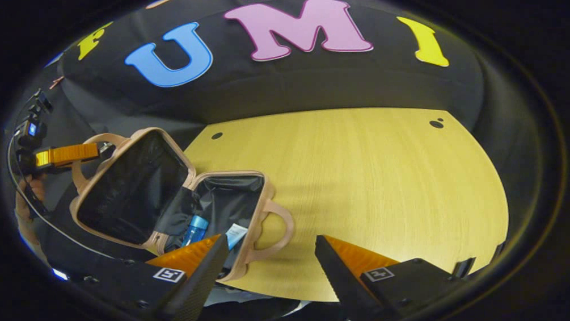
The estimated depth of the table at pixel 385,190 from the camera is thirteen inches.
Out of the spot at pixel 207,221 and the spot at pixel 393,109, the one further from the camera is the spot at pixel 393,109.
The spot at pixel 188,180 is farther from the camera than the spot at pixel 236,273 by eight inches.
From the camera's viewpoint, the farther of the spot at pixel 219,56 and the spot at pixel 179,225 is the spot at pixel 219,56.
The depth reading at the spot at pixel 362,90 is twenty-three inches.
